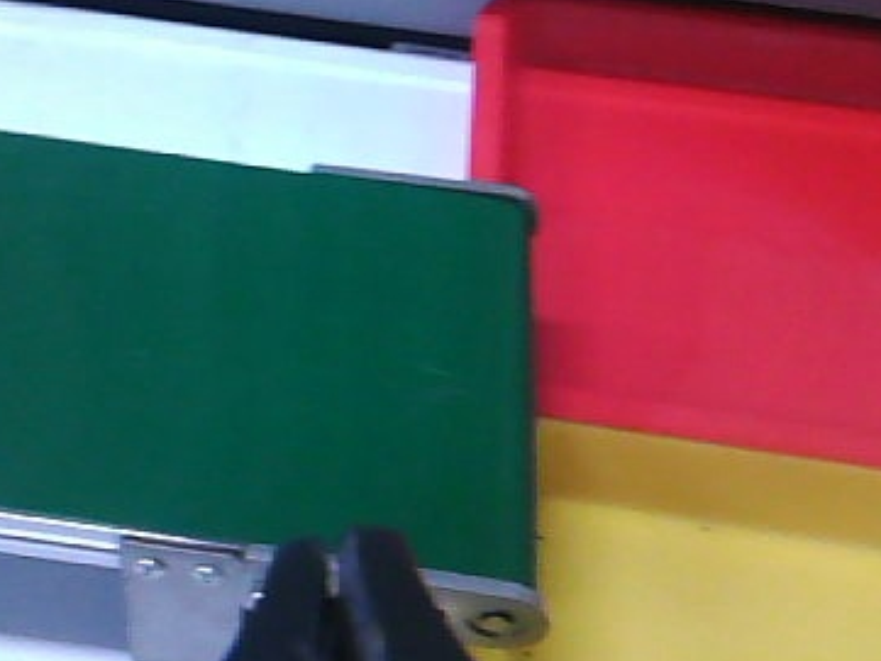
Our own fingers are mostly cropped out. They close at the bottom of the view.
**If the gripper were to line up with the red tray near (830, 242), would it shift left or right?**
right

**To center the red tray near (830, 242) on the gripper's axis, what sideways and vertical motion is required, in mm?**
203 mm right; 84 mm down

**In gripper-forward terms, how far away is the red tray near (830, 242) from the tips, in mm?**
386 mm

